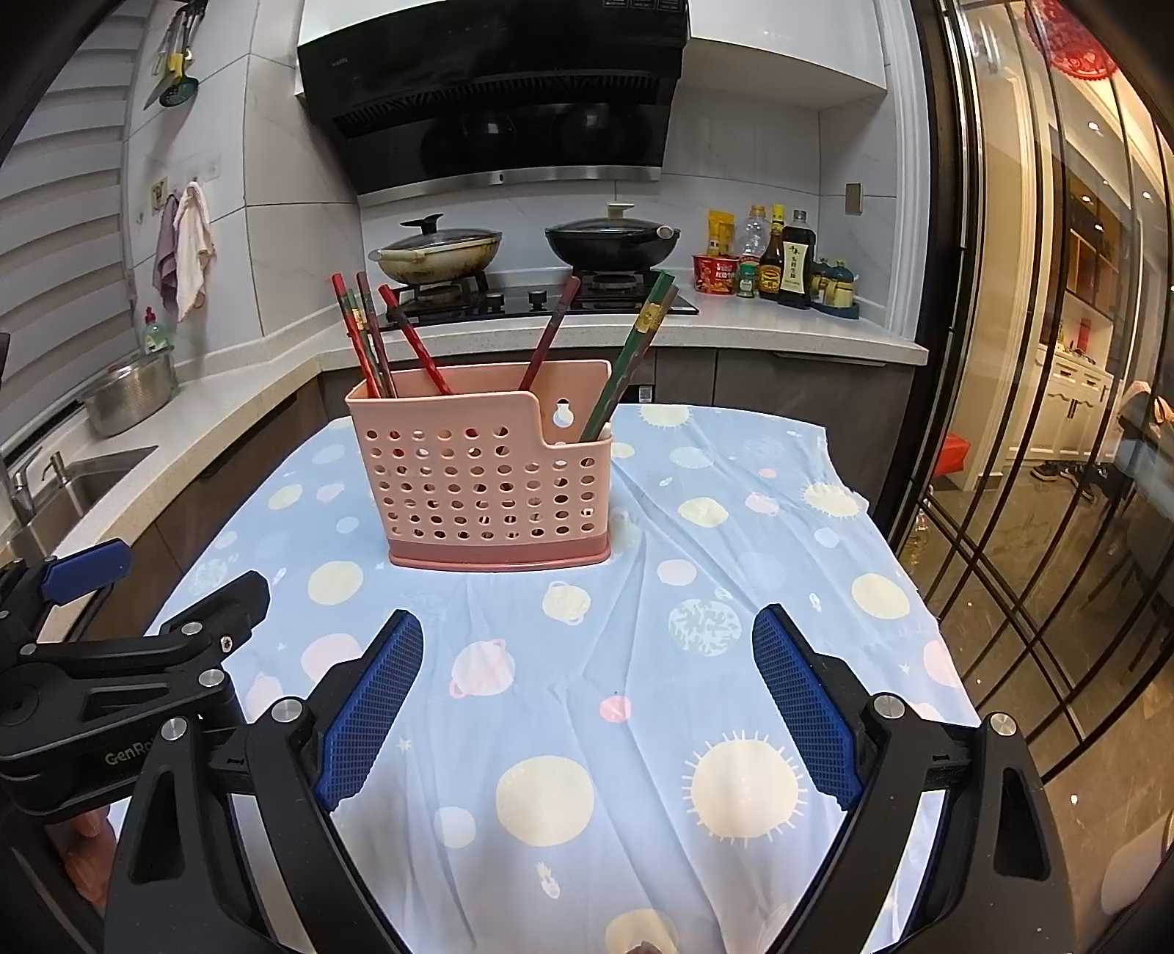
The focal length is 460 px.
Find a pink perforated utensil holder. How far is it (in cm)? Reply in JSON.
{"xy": [475, 481], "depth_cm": 31.1}
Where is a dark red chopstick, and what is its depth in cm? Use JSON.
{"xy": [572, 282], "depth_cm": 30.5}
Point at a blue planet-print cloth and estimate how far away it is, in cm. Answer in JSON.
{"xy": [588, 776], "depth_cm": 21.3}
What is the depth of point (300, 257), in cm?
83.7
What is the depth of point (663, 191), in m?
1.124
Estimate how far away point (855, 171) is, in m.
0.869
